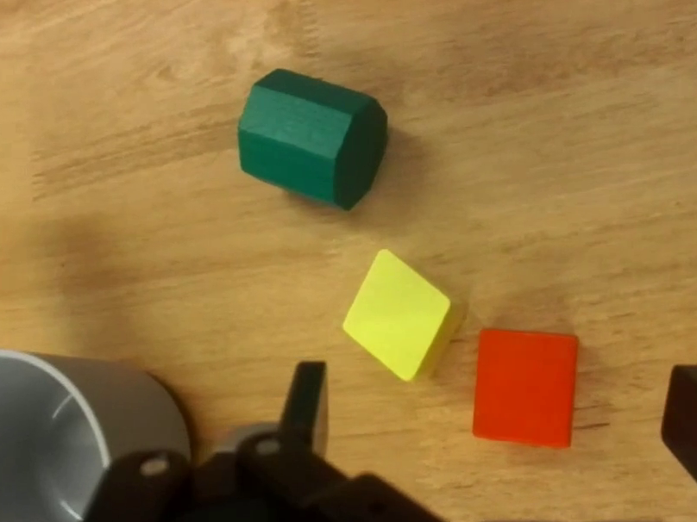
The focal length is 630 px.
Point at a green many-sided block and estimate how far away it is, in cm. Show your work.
Location: (310, 139)
Edges: (243, 114), (380, 160)
Size in pixels = √((380 − 243)² + (160 − 114)²) = 145 px
Physical size ≈ 4.9 cm
Distance = focal length × physical size / size in pixels = 630 × 4.9 / 145 = 21.3 cm
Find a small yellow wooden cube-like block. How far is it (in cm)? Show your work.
Location: (398, 321)
Edges: (371, 352), (427, 281)
Size in pixels = √((427 − 371)² + (352 − 281)²) = 90 px
Physical size ≈ 2.8 cm
Distance = focal length × physical size / size in pixels = 630 × 2.8 / 90 = 19.6 cm
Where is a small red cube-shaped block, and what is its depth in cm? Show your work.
Location: (525, 358)
Edges: (521, 442), (529, 332)
Size in pixels = √((529 − 521)² + (442 − 332)²) = 110 px
Physical size ≈ 3.2 cm
Distance = focal length × physical size / size in pixels = 630 × 3.2 / 110 = 18.3 cm
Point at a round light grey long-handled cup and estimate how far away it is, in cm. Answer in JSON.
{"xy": [23, 419], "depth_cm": 24.8}
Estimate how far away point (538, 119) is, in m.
0.22
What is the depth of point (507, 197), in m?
0.22
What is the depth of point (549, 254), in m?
0.21
